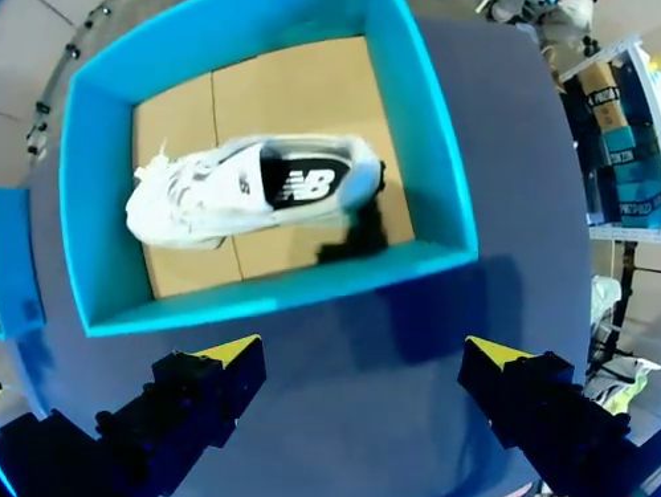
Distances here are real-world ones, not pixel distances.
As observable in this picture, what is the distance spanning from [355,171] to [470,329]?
0.271 metres

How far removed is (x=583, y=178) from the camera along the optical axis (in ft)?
2.831

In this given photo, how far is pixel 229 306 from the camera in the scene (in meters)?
0.189

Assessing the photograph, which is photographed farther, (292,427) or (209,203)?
(292,427)

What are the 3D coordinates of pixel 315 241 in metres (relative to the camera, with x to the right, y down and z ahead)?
(-0.017, -0.008, 0.319)

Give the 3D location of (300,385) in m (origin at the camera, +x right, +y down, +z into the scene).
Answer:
(-0.044, 0.180, 0.337)

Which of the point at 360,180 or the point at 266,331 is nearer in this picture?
the point at 360,180

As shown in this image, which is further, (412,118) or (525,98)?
(525,98)

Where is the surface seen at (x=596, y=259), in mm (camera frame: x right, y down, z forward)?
(1538, 80, 1072)

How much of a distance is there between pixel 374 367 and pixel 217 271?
230 millimetres

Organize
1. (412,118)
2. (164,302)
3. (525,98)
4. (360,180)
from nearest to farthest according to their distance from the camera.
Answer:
(360,180)
(412,118)
(164,302)
(525,98)

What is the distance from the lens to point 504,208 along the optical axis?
0.313m

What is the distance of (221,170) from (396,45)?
0.192m

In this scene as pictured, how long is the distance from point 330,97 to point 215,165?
170 mm

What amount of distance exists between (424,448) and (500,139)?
48.2 cm

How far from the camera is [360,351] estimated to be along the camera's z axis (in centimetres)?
33.2

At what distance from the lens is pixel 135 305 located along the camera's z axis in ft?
0.942

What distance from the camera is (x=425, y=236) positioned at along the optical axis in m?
0.272

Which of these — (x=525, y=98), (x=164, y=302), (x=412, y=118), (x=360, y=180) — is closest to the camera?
(x=360, y=180)

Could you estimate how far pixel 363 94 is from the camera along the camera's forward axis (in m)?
0.301

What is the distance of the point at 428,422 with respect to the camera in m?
0.340

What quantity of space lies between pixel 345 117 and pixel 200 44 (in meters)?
0.205

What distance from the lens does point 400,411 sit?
13.33 inches
